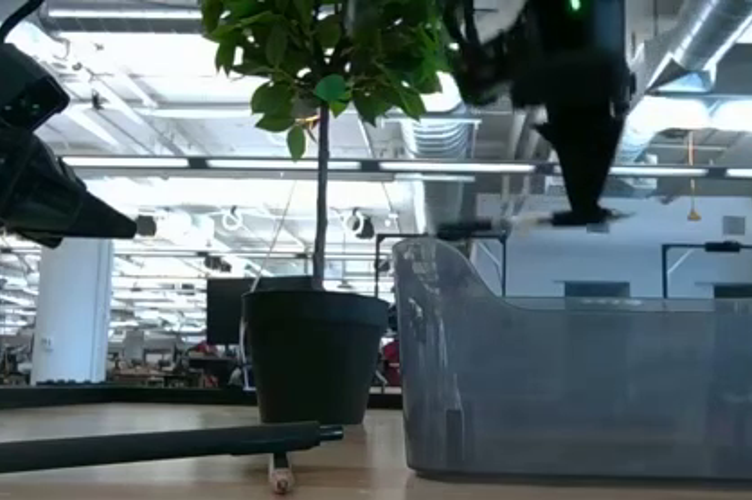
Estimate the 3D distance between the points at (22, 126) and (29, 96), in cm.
3.0
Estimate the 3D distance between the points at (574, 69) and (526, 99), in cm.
2.8
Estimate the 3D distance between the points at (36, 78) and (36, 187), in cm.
7.2
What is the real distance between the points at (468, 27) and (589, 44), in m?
0.07
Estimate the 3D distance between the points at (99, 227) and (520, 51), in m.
0.31
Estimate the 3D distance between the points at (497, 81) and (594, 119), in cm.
6.9
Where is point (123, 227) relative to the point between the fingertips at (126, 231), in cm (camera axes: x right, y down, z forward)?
0.0, -0.2, -0.5
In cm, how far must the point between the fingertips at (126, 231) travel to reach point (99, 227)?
1.7
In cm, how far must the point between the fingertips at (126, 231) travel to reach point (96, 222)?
2.0
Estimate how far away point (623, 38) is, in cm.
36.3
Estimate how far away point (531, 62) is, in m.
0.30
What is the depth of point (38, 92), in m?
0.41
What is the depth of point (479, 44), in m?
0.36
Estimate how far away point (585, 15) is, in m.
0.35
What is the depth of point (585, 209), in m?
0.40
